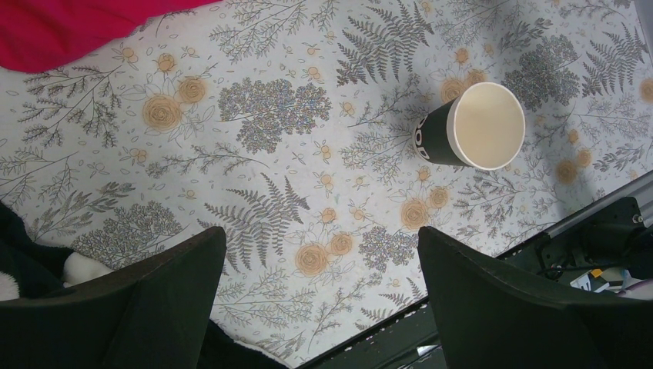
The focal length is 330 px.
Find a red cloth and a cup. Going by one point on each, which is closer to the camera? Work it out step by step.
Red cloth: at (53, 30), depth ≈ 30.7 cm
Cup: at (470, 134), depth ≈ 38.0 cm
Compare the depths: 30.7 < 38.0
Answer: red cloth
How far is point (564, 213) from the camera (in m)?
0.50
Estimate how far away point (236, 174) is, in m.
0.38
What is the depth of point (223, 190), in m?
0.38
